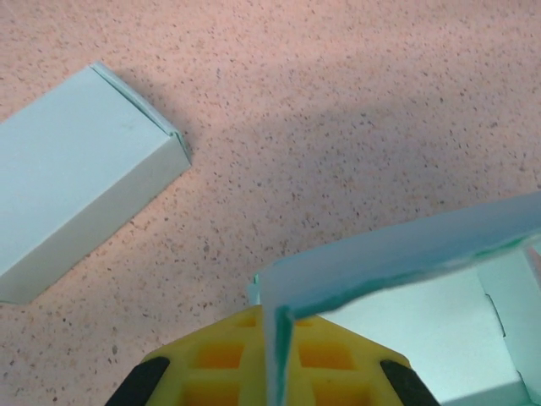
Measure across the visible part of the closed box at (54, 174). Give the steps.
Physical span ≈ 11.1 cm
Edges: (8, 119), (107, 238)
Apparent span = √((107 − 8)² + (238 − 119)²) = 155 px
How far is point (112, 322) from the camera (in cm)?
21.5
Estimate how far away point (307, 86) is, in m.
0.30
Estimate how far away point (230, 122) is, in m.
0.28
